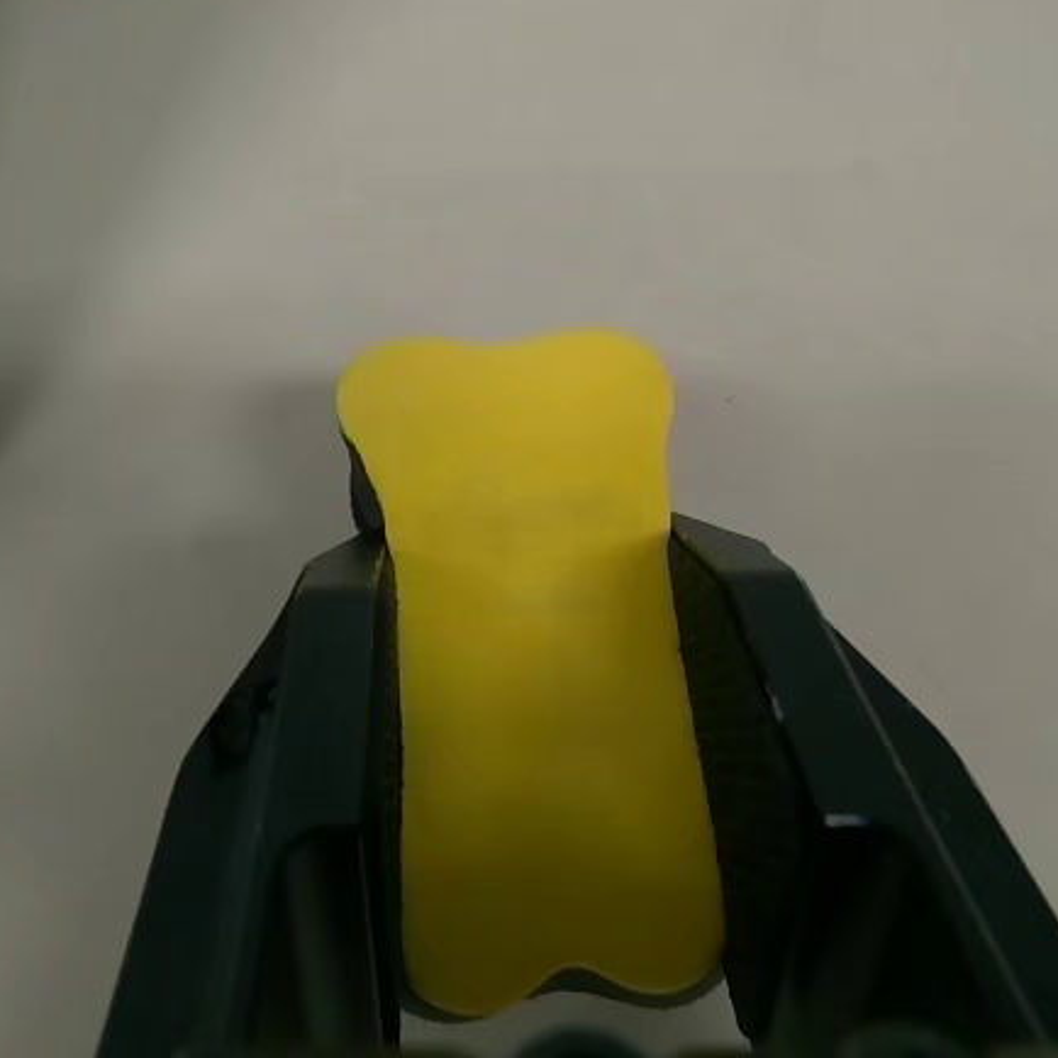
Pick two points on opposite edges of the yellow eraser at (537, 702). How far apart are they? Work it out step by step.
True size ≈ 6.0 cm
Edges: (499, 344), (566, 974)
Size in the image = √((566 − 499)² + (974 − 344)²) = 634 px
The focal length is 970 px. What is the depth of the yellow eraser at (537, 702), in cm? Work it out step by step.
Distance = focal length × true size ÷ size in the image = 970 × 6.0 ÷ 634 = 9.2 cm
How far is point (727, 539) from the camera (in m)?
0.088
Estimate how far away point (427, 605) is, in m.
0.087
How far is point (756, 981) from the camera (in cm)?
6.8
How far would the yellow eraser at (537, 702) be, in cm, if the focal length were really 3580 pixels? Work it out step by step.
Distance = focal length × true size ÷ size in the image = 3580 × 6.0 ÷ 634 = 33.9 cm
